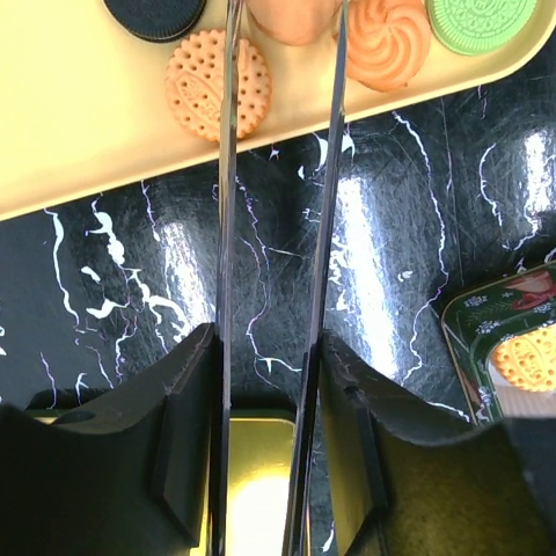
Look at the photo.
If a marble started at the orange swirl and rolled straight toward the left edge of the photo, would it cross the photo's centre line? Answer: Yes.
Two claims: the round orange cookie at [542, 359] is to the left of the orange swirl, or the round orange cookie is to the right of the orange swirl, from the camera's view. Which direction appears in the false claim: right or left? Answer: Left.
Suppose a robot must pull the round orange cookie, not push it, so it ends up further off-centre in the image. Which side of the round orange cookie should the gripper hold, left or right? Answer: Right.
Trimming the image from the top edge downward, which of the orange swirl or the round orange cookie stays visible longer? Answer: The round orange cookie.
